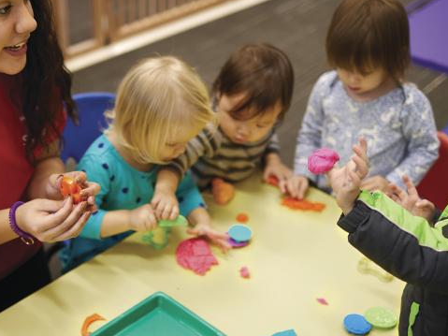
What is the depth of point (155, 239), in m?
1.390
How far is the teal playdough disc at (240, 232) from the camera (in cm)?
141.1
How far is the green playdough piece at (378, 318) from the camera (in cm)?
120.1
